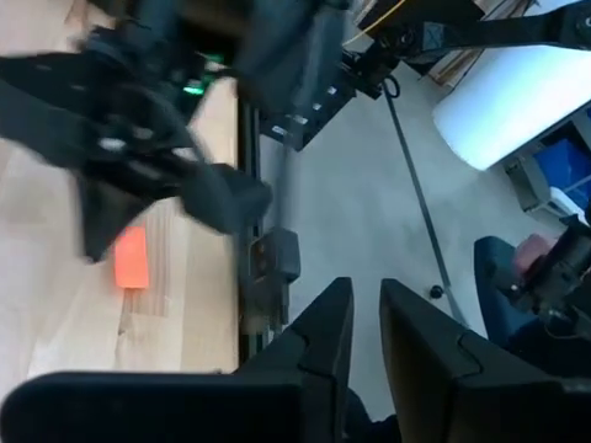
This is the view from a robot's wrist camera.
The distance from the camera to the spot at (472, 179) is 3208 mm.
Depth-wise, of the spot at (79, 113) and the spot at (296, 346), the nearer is the spot at (296, 346).
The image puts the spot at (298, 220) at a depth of 1734 mm.
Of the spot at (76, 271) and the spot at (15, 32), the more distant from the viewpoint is the spot at (15, 32).
